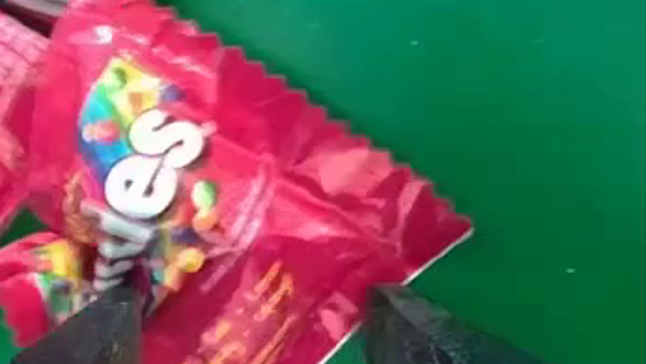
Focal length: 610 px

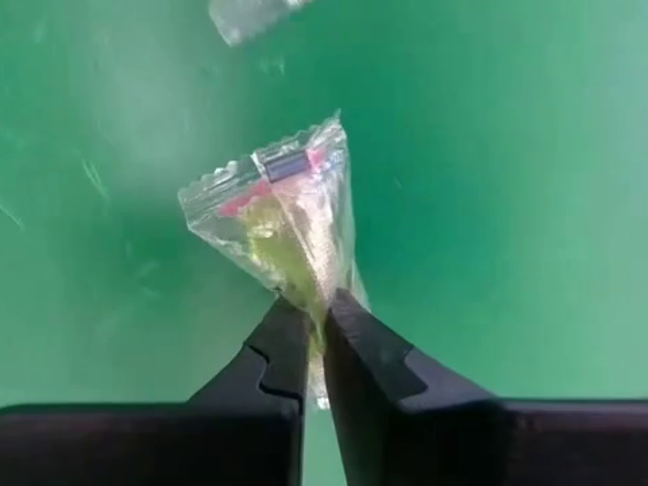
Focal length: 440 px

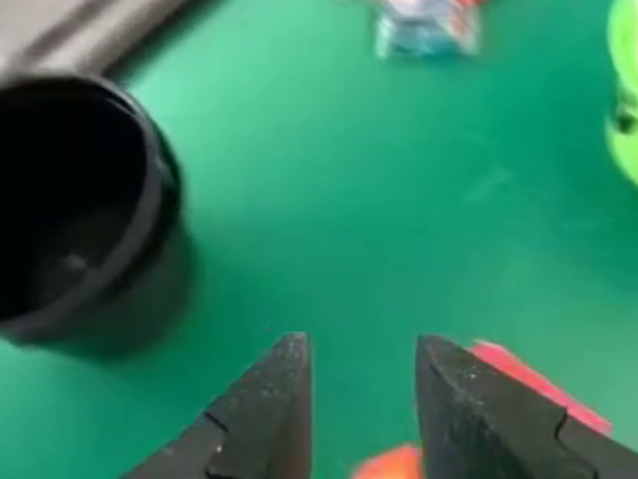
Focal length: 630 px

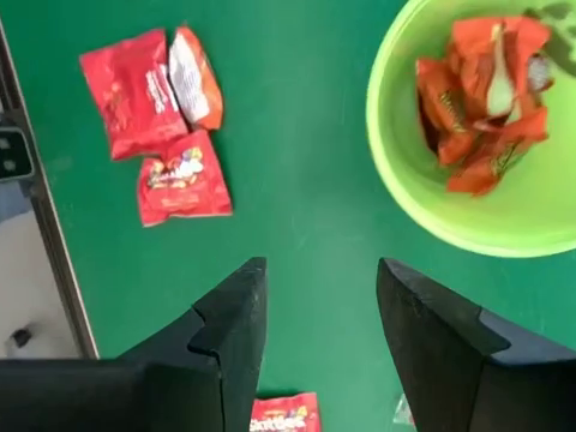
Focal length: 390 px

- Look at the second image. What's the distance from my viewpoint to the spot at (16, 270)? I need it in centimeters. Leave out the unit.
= 11.2
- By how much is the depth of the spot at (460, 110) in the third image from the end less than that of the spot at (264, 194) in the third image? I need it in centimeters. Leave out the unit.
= 30.7
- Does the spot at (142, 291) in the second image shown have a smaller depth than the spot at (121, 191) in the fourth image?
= yes
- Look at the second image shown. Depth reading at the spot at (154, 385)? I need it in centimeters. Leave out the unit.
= 12.4
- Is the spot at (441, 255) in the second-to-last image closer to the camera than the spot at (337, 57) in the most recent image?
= no
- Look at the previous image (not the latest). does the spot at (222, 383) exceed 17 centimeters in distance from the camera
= yes
